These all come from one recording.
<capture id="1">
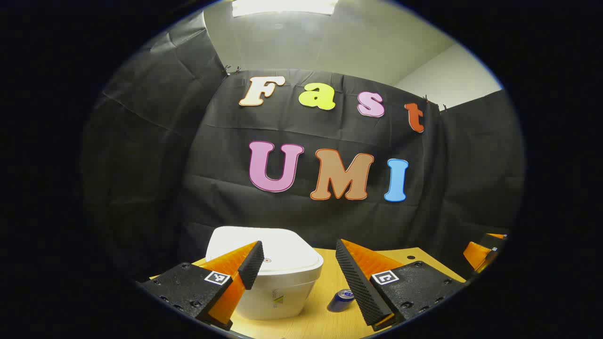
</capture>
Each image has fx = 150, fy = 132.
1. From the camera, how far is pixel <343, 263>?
108 mm
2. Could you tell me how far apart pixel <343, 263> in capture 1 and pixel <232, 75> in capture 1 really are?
1309 mm
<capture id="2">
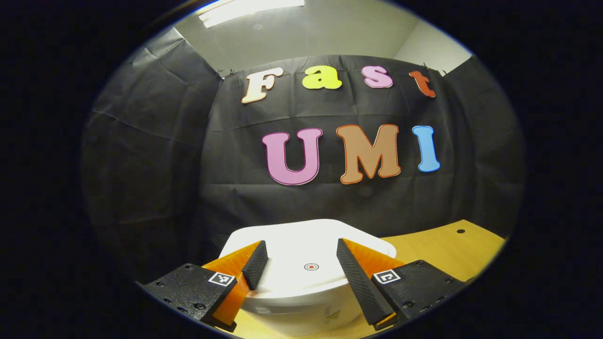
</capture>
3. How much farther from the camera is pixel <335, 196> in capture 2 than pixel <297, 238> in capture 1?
340 mm
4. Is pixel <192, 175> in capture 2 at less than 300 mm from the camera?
nope
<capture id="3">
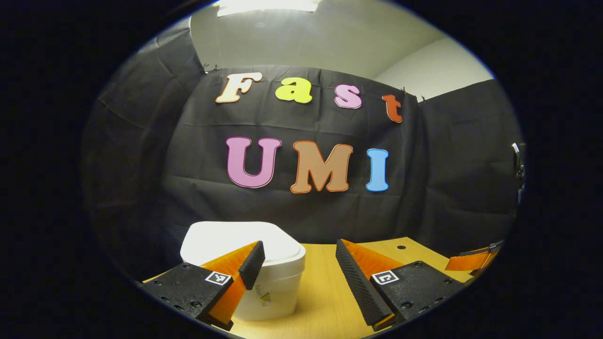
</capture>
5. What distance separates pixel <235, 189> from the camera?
704 mm
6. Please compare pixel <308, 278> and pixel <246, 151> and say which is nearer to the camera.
pixel <308, 278>
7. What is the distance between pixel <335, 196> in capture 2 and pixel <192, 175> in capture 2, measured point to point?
758 mm
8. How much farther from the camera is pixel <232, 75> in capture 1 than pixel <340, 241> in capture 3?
692 mm
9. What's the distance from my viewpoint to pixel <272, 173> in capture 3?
735 mm
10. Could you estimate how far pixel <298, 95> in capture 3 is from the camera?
784 mm
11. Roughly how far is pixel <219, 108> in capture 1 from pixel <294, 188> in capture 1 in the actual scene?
747 mm
